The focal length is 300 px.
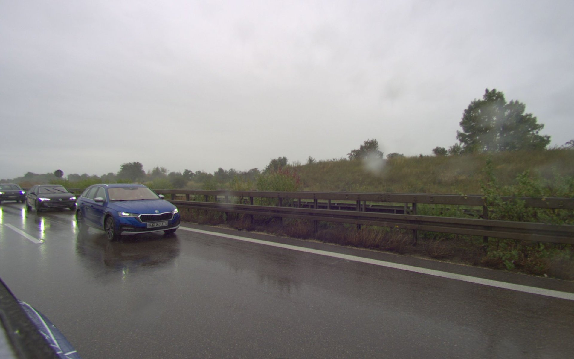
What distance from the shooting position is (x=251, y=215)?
962 cm

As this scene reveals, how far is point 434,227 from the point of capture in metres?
5.94

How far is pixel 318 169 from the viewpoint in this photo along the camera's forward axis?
146 ft

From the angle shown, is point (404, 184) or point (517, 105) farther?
point (517, 105)

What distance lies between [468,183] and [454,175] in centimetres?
189

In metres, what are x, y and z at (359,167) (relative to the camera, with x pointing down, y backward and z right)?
(-1.50, -40.77, 10.50)

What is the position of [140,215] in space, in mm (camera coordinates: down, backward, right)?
(954, -7825, -3712)

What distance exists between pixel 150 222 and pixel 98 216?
1.72m

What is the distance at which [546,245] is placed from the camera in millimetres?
5242

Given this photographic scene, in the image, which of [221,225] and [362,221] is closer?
[362,221]

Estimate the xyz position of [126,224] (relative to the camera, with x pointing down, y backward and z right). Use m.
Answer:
(1.15, -7.63, -3.99)

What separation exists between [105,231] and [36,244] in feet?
5.31

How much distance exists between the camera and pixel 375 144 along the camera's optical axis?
258ft

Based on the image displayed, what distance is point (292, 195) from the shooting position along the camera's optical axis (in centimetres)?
866

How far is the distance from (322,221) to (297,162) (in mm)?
41288

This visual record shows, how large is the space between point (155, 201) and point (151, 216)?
0.42 meters

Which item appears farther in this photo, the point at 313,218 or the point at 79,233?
the point at 79,233

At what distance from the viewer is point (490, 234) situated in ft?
17.6

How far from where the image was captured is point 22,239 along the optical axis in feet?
26.9

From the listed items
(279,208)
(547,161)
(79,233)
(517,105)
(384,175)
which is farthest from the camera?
(517,105)

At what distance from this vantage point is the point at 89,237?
28.1ft

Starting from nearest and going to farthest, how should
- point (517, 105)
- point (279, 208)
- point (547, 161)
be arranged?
point (279, 208) → point (547, 161) → point (517, 105)

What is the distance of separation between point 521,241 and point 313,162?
4471cm
